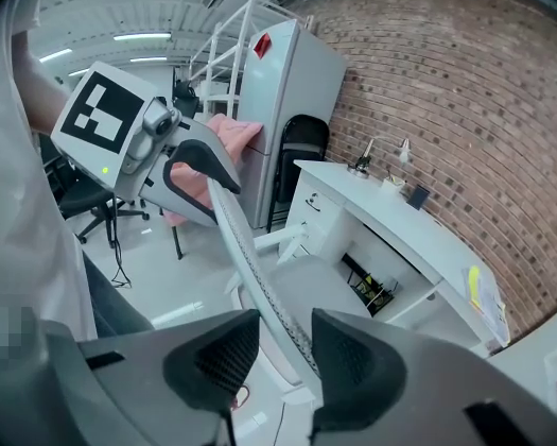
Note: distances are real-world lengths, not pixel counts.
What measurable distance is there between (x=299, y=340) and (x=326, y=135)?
1302 millimetres

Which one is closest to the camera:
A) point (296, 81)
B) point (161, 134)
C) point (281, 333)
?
point (281, 333)

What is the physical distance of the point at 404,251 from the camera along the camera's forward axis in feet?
1.575

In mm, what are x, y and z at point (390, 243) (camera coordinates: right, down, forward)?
(428, 76, 533)

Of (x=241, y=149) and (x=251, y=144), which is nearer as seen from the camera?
(x=241, y=149)

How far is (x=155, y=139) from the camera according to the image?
4.99 inches

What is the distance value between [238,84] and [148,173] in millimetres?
1496

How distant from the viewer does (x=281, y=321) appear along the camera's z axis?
0.102 metres

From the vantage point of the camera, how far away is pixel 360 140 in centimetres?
101.9

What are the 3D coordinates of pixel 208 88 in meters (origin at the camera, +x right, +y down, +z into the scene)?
(-0.867, -1.643, 1.583)

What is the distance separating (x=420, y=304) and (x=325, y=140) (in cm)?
133.3

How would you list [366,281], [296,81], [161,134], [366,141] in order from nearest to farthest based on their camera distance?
[161,134]
[296,81]
[366,141]
[366,281]

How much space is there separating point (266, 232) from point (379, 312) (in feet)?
3.499

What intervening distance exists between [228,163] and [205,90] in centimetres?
221.7

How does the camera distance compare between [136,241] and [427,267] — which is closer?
[427,267]

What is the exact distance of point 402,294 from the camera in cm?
75.1

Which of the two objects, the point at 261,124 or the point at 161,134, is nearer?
the point at 161,134

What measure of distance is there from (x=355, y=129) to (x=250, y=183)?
0.879m

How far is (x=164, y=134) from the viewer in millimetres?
134

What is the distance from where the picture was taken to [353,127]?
40.52 inches

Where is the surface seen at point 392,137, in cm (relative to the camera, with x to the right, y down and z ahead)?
(71.9, -56.0, 83.7)

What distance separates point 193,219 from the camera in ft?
0.551

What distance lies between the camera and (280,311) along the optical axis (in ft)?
0.357
